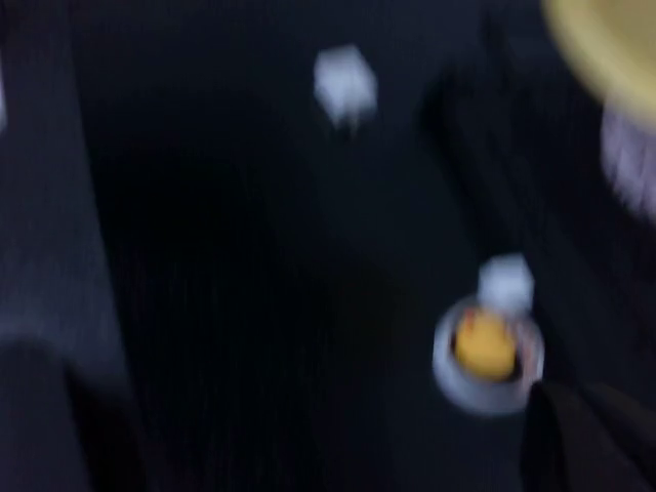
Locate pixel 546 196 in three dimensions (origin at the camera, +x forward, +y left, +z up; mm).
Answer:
(622, -219, 63)

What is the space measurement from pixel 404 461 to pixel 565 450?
0.42m

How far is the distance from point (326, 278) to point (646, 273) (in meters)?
0.32

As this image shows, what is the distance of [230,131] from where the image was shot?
574 mm

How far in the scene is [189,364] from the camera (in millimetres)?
480

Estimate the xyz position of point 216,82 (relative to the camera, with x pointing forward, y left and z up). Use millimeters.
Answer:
(593, 104, 168)

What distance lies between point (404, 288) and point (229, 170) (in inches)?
7.41

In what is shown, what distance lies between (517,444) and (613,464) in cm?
45.9

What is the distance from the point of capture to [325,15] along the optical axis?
0.67 m

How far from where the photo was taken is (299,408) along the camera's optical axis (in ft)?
1.59

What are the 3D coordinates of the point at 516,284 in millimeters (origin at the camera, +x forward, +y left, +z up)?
(563, -171, -23)

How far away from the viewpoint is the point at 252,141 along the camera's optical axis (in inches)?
22.63

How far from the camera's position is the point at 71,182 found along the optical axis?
51.7 cm

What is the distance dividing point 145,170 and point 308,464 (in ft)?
0.92

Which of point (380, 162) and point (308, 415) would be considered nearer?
point (308, 415)

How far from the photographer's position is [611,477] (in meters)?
0.08

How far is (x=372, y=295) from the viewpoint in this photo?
0.54 metres

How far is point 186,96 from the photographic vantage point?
0.58m

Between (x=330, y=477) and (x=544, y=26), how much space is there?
1.927 feet

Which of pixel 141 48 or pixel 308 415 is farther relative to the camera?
pixel 141 48
